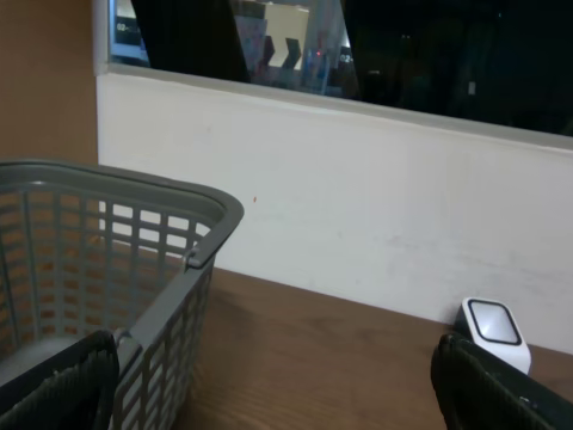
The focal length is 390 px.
[request] Estimate how far from the lens the point at (x=258, y=375) is. [metres]
[reply] I'd say 0.559 m.
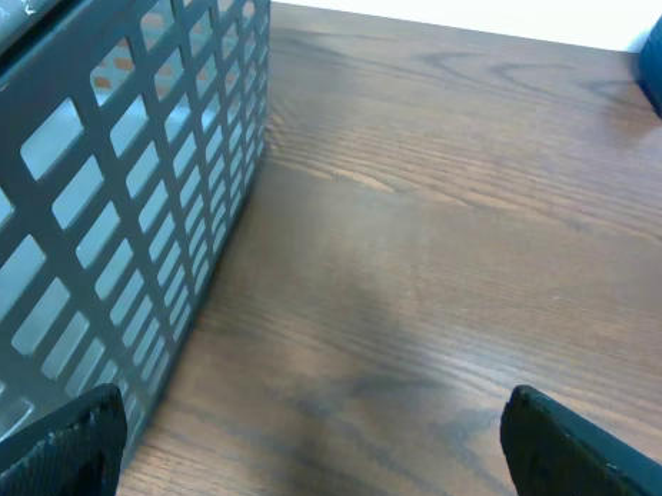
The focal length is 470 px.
[request] Estimate how far from the lens the point at (x=172, y=132) is. [metres]
[reply] I'd say 0.208 m.
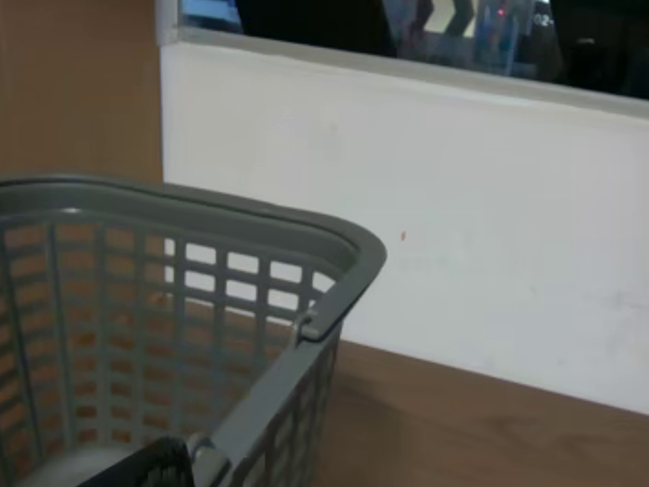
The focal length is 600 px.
[request] Estimate how far from the lens the point at (x=540, y=414) is. [metres]
[reply] I'd say 0.684 m.
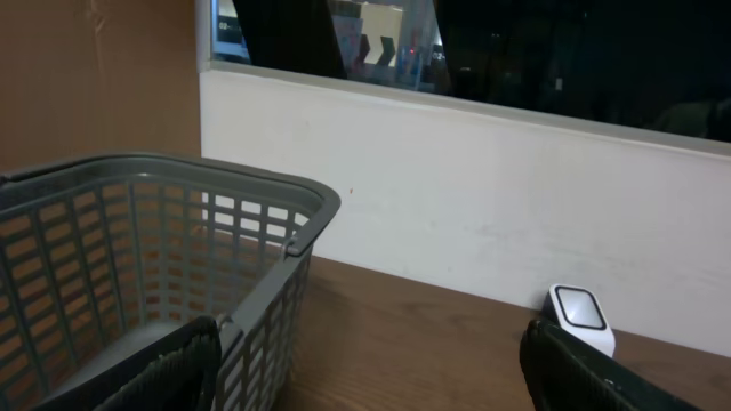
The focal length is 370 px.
[request] Estimate how far from the lens the point at (x=454, y=252) is. [metres]
[reply] I'd say 0.759 m.
